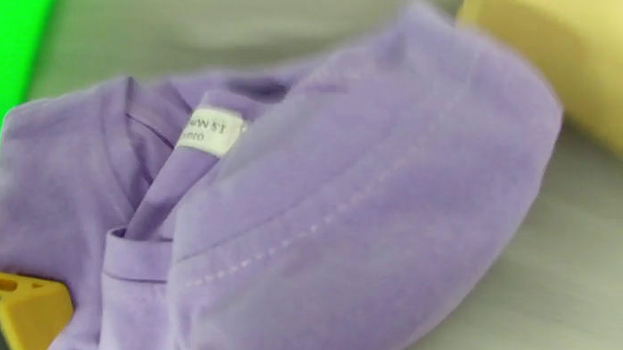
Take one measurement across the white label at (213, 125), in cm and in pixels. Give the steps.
Physical span ≈ 1.7 cm
Endpoints: (207, 152), (218, 108)
Apparent span = √((218 − 207)² + (152 − 108)²) = 45 px
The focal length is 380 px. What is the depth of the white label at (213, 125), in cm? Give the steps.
Distance from the camera = focal length × physical span ÷ apparent span = 380 × 1.7 ÷ 45 = 14.4 cm
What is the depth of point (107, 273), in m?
0.129
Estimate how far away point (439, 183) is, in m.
0.083
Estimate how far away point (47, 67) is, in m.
0.294
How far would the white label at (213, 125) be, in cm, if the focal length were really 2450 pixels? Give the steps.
Distance from the camera = focal length × physical span ÷ apparent span = 2450 × 1.7 ÷ 45 = 92.6 cm
